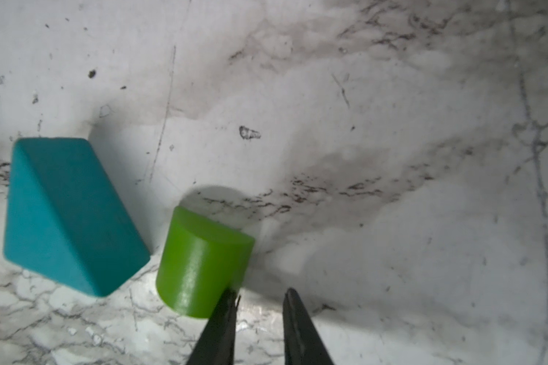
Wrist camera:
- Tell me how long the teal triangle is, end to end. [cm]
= 5.5
